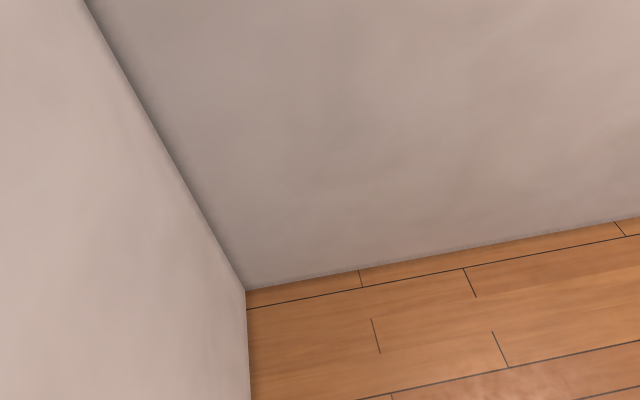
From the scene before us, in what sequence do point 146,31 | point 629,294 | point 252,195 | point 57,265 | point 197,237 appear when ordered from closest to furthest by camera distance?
point 57,265
point 146,31
point 197,237
point 252,195
point 629,294

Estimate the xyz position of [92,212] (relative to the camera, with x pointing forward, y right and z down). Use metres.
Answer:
(0.489, -0.308, 0.017)

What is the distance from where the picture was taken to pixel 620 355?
4.143ft

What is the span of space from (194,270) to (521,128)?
940 mm

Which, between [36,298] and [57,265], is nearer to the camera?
[36,298]

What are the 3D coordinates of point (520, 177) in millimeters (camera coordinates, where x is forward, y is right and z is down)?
(1180, 655, -74)

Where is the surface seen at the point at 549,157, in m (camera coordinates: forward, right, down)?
(1.120, 0.712, -0.132)

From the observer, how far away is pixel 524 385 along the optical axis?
1.224 m

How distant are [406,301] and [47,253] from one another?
4.124 ft

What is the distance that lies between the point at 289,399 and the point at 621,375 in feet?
3.714

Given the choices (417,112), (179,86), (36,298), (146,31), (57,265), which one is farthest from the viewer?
(417,112)

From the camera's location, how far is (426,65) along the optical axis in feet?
2.538

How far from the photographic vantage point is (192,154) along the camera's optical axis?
855mm

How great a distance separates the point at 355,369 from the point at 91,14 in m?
1.244

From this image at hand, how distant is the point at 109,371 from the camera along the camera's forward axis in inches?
18.27

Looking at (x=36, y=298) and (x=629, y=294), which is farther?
(x=629, y=294)

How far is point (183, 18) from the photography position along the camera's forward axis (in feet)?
2.010

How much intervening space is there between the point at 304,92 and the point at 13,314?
60.7 cm

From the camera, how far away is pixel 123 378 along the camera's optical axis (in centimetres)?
49.3

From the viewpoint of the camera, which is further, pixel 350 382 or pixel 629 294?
pixel 629 294

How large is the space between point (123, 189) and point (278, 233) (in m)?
0.640

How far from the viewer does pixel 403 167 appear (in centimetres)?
103.2

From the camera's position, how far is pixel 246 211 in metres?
1.065
